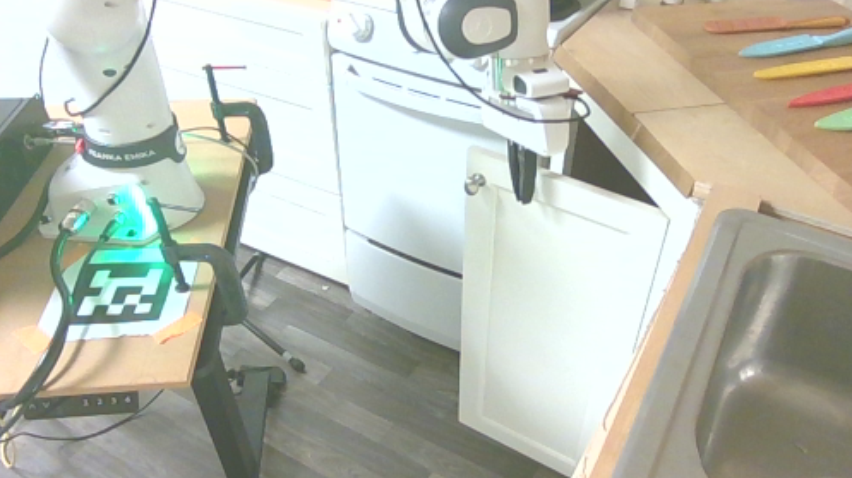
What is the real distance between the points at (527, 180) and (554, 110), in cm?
14.8
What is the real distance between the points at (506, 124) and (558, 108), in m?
0.12
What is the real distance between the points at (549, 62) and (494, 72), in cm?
7.7
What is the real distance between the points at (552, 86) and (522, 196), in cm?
19.5
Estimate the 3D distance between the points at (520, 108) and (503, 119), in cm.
5.4
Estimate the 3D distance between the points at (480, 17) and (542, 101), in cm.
13.6
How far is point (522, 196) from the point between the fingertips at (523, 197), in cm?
1.4
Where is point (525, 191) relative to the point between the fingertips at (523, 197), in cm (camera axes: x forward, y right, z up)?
-1.5, 0.1, 1.0
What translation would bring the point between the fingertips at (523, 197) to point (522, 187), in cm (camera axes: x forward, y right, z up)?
-2.2, -0.4, 1.5
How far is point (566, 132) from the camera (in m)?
0.91
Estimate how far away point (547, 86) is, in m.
0.89
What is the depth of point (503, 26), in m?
0.86
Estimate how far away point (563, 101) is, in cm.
90.3
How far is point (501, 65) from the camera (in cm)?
92.6
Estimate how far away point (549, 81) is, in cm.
89.0
